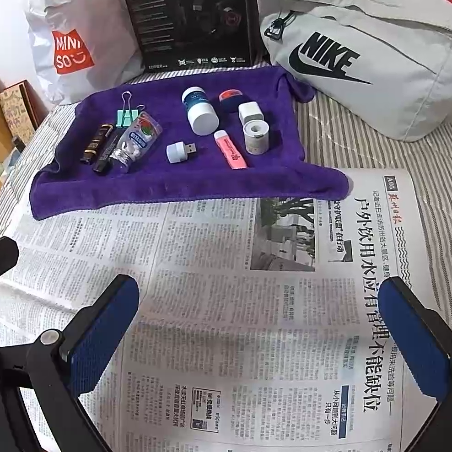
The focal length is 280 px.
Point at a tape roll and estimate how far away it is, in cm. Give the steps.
Location: (256, 130)
Edge pixels: (256, 120), (256, 155)
Span in pixels = 155 - 120 = 35 px
True span: about 4.2 cm
Depth = focal length * true span / span in pixels = 280 * 4.2 / 35 = 33.6 cm
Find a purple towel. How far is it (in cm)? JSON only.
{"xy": [66, 185], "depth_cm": 28.8}
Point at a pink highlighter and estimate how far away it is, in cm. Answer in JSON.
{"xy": [231, 153], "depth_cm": 32.3}
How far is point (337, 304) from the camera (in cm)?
22.7
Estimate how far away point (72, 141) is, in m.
0.351
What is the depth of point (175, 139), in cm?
36.1
